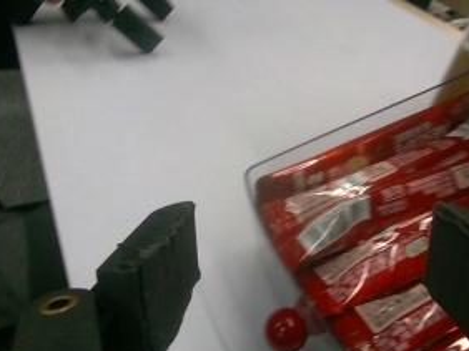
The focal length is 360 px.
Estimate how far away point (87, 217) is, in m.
0.201
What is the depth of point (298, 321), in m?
0.136
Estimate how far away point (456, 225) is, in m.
0.084
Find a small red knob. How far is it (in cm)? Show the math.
Location: (285, 328)
Edges: (271, 316), (301, 346)
Span in the image = √((301 - 271)² + (346 - 316)²) = 42 px
Real span ≈ 1.6 cm
Depth = focal length × real span / span in the image = 360 × 1.6 / 42 = 13.7 cm
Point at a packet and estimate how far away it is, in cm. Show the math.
Location: (394, 138)
Edges: (370, 133), (381, 159)
Span in the image = √((381 - 370)² + (159 - 133)²) = 28 px
Real span ≈ 1.4 cm
Depth = focal length × real span / span in the image = 360 × 1.4 / 28 = 18.0 cm
